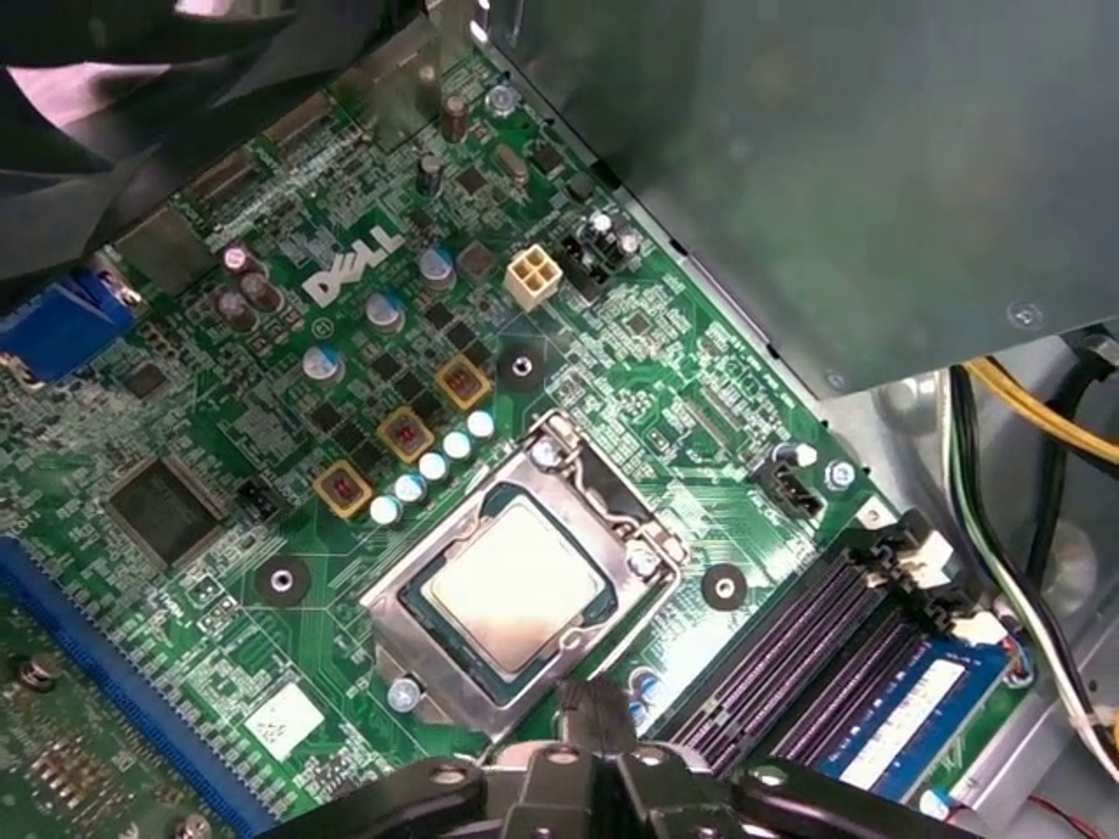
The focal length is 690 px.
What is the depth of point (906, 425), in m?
0.200
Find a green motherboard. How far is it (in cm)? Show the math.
Location: (161, 472)
Edges: (162, 695), (648, 231)
Apparent size = sqrt((648 - 162)^2 + (695 - 231)^2) = 672 px
Physical size ≈ 16.0 cm
Distance from the camera = focal length * physical size / apparent size = 690 * 16.0 / 672 = 16.4 cm
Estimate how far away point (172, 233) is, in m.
0.142
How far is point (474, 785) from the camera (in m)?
0.098
